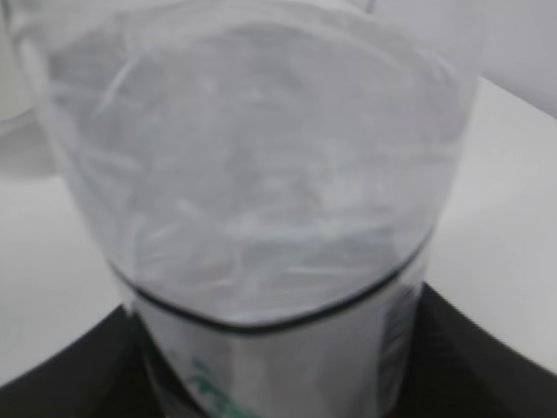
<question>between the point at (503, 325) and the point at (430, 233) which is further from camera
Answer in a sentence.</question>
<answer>The point at (430, 233) is the more distant one.</answer>
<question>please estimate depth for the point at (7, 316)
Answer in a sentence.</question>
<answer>I'd say 0.194 metres.</answer>
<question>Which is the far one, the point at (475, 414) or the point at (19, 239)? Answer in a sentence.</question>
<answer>It's the point at (19, 239).</answer>
